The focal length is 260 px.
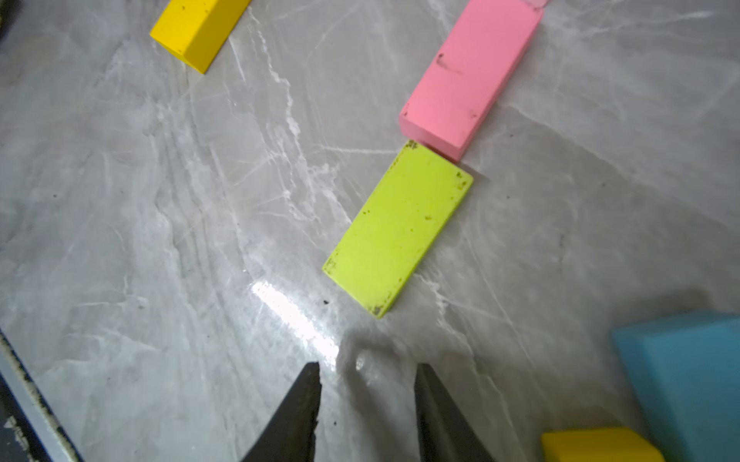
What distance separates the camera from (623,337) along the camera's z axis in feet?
0.285

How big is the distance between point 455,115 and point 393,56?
0.051 m

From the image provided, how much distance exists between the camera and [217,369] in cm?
12.3

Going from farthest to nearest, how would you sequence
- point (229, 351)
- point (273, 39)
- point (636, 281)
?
point (273, 39)
point (229, 351)
point (636, 281)

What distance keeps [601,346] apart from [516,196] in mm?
58

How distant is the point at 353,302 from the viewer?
114mm

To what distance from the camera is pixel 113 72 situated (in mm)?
168

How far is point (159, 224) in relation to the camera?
14.3 cm

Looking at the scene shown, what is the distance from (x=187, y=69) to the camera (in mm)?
154

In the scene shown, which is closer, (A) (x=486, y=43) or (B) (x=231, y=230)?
(A) (x=486, y=43)

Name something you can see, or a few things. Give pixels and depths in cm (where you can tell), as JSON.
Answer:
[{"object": "pink block", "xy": [471, 77], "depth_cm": 10.1}, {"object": "blue block", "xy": [688, 384]}, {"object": "bare tabletop", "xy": [180, 207], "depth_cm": 14.1}, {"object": "green block", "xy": [399, 228], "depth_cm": 10.0}]

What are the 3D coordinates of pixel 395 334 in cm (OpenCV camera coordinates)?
(1.2, 4.1, 10.9)

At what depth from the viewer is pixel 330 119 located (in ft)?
0.423

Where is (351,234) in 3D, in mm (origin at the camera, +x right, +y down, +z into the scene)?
(-6, 2, 104)

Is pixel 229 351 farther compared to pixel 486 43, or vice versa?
pixel 229 351

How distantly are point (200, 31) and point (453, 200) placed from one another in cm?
15.5

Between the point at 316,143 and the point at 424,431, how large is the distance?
4.66 inches

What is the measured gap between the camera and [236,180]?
136 mm
